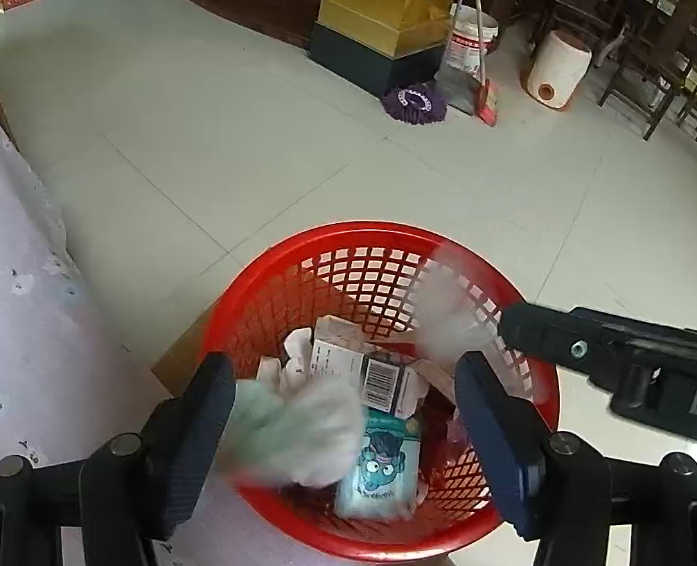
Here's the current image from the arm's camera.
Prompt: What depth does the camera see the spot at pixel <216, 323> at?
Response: The spot at pixel <216, 323> lies at roughly 8.9 in from the camera.

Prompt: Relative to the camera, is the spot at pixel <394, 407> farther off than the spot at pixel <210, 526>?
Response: yep

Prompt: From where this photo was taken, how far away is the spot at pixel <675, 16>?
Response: The spot at pixel <675, 16> sits 61.4 in from the camera.

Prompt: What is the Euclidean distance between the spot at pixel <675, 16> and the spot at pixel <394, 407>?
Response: The distance from the spot at pixel <675, 16> to the spot at pixel <394, 407> is 109.7 in.

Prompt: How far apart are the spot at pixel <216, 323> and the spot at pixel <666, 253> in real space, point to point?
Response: In the real scene, the spot at pixel <216, 323> and the spot at pixel <666, 253> are separated by 80.5 in, point to point.

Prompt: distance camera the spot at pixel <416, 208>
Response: The distance between the camera and the spot at pixel <416, 208> comes out to 56.0 in.

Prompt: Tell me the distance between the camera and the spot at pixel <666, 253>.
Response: In this image, the depth of the spot at pixel <666, 253> is roughly 61.7 in.

